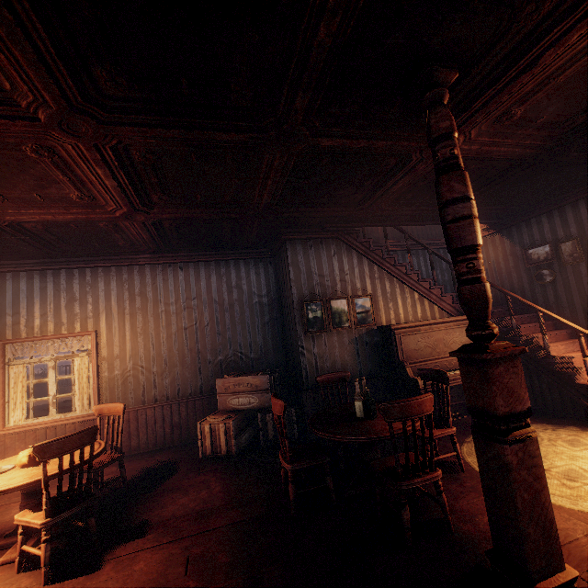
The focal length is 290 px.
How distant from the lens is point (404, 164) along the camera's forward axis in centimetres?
390

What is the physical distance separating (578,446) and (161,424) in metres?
6.72

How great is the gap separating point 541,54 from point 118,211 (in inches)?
195

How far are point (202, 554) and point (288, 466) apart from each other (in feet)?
3.52

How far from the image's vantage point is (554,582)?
6.08ft

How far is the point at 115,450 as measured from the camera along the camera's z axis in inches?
168

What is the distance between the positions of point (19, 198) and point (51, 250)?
83.0 inches

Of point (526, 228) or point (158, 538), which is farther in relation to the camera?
point (526, 228)

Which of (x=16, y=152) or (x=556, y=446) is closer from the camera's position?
(x=16, y=152)

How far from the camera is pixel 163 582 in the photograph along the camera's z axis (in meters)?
2.50

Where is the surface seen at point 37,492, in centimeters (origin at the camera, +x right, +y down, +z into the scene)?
(-294, 228, 337)

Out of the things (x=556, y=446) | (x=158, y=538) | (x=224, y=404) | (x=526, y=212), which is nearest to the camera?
(x=158, y=538)

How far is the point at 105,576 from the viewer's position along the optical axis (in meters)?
2.64

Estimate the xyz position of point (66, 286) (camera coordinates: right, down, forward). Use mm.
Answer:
(-4541, -156, 5871)

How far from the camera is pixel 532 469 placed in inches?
77.6

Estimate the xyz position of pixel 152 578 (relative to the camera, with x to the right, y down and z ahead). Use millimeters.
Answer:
(-1232, 2469, 2553)

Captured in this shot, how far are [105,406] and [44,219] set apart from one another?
9.38 ft

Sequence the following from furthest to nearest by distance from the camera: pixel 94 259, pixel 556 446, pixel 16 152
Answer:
pixel 94 259 > pixel 556 446 > pixel 16 152

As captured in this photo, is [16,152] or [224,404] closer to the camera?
[16,152]

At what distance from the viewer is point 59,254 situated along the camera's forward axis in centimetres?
558

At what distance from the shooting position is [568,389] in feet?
16.0

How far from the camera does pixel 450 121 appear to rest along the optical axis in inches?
91.9

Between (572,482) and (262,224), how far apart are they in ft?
17.4
